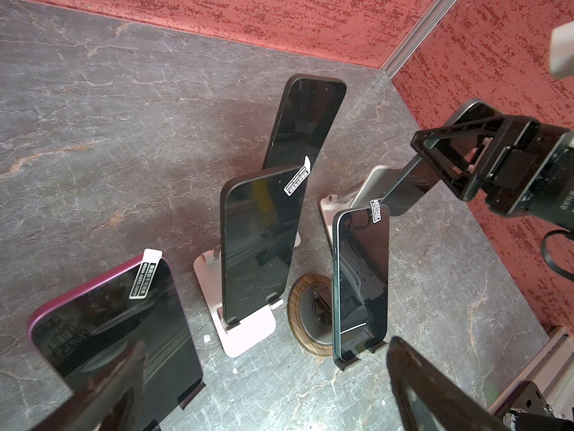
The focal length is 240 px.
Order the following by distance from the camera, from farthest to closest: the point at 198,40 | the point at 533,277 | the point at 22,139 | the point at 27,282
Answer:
the point at 533,277 > the point at 198,40 > the point at 22,139 > the point at 27,282

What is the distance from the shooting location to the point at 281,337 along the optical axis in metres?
0.293

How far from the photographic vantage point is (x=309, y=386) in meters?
0.283

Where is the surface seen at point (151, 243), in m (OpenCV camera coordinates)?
(-0.157, 0.030, 0.268)

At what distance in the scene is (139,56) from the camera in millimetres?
371

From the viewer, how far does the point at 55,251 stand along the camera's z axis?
0.737ft

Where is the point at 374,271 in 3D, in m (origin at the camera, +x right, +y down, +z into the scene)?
(0.089, 0.054, 0.261)

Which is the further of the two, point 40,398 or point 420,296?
point 420,296

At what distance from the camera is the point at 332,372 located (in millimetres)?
303

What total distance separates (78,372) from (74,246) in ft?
0.514

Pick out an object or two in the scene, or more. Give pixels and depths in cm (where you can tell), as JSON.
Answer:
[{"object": "white phone stand", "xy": [350, 194]}, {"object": "magenta-edged phone", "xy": [112, 329], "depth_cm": 13.5}]

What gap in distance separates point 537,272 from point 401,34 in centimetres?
63.9

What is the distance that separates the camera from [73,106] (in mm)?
291

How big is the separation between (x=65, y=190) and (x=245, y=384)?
279 millimetres

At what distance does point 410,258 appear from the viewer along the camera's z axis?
451 mm

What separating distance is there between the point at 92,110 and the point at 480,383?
2.211 feet

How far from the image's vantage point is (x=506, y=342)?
0.467 meters

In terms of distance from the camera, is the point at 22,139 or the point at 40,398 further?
the point at 22,139
